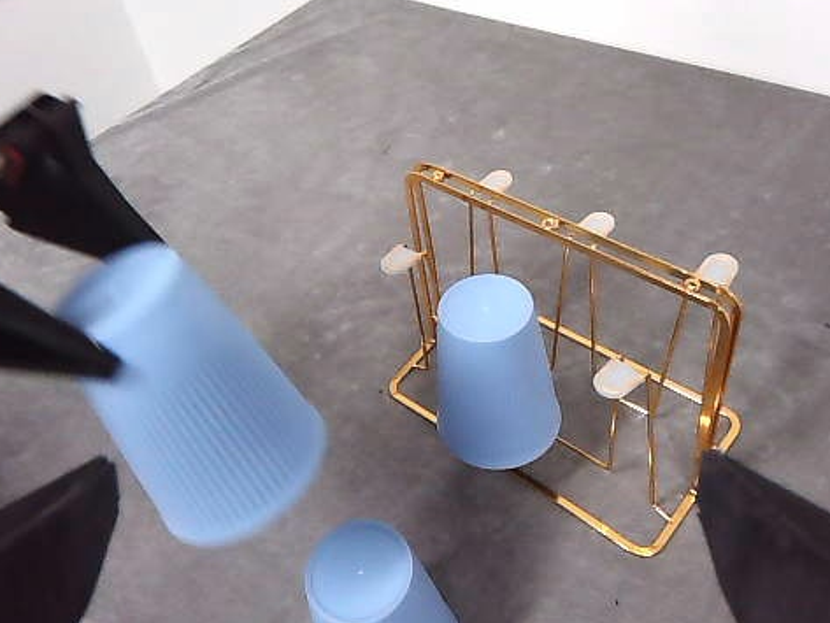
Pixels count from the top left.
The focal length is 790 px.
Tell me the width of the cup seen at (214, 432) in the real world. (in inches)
2.4 in
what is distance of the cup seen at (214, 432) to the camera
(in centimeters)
28.4 cm
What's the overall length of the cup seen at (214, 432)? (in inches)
4.5 in
